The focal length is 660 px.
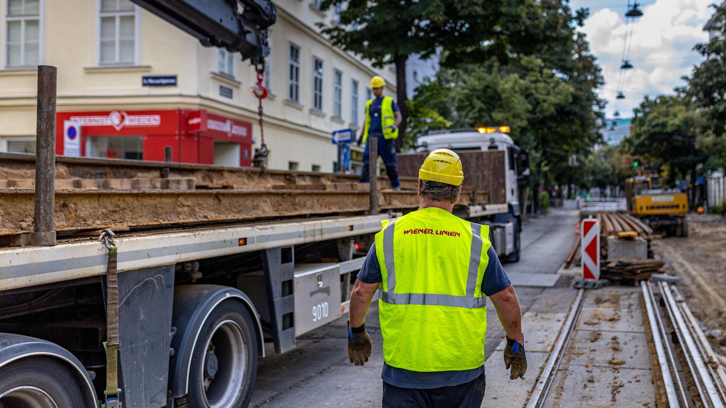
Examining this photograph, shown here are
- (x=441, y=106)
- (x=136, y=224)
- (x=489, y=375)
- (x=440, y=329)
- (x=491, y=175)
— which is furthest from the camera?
(x=441, y=106)

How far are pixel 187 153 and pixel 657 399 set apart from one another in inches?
525

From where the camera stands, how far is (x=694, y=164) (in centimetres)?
4600

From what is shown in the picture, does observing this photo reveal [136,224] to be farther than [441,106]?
No

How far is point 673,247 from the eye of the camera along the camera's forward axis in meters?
21.4

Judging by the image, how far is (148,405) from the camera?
3.66 m

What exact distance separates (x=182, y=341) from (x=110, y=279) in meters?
0.86

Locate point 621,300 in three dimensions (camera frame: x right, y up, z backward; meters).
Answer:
(3.83, -1.43, -9.70)

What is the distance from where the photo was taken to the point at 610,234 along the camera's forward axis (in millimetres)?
13719

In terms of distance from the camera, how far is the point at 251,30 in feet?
23.7

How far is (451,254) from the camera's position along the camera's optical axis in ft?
9.46

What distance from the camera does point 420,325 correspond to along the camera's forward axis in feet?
9.40

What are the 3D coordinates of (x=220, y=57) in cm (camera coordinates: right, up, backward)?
(-379, 391, -1748)

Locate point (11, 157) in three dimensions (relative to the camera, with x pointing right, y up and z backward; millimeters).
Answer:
(-2600, 345, -4848)

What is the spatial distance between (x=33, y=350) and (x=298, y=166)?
65.2ft

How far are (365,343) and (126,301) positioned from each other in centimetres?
129

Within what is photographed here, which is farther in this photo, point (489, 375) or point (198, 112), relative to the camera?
point (198, 112)

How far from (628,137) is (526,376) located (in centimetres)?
5106

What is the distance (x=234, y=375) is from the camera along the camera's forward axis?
4.73 metres

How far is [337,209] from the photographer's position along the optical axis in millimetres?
6520

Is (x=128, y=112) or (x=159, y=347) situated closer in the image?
(x=159, y=347)

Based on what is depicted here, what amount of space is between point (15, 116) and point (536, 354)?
48.2 ft

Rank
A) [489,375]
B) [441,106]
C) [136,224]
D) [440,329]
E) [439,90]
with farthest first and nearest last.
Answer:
[441,106] > [439,90] > [489,375] > [136,224] > [440,329]
